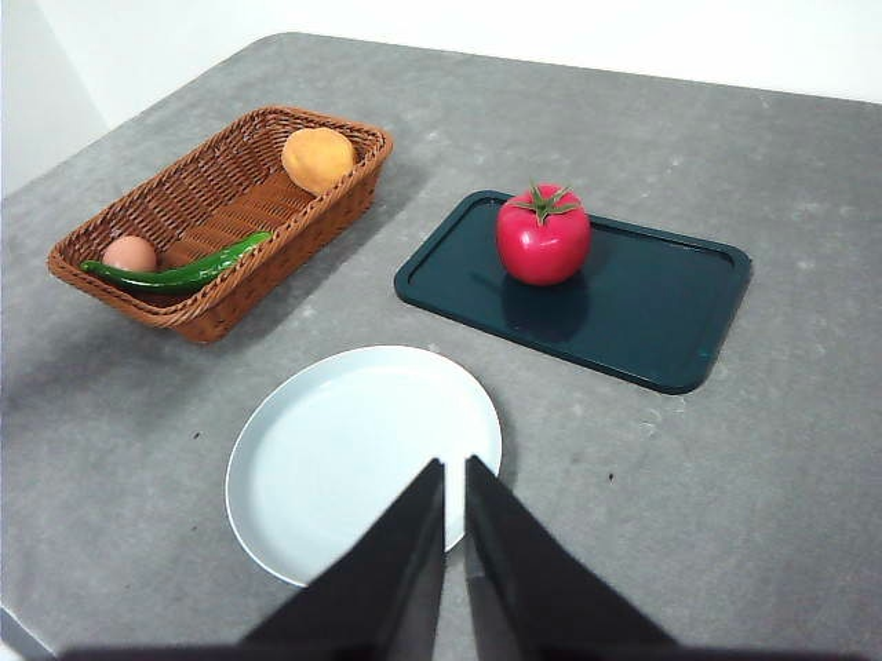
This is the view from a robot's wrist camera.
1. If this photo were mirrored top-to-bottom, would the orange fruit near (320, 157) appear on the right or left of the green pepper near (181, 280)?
right
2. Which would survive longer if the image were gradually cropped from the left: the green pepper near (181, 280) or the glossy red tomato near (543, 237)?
the glossy red tomato
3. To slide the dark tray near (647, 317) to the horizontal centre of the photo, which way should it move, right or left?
left
